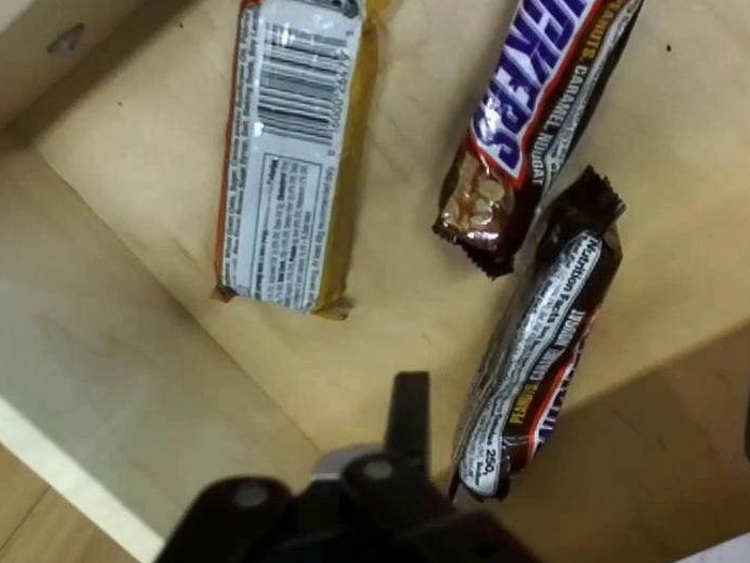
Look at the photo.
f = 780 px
| the barcode width | 25 millimeters. |
| lens-to-barcode distance | 230 millimeters. |
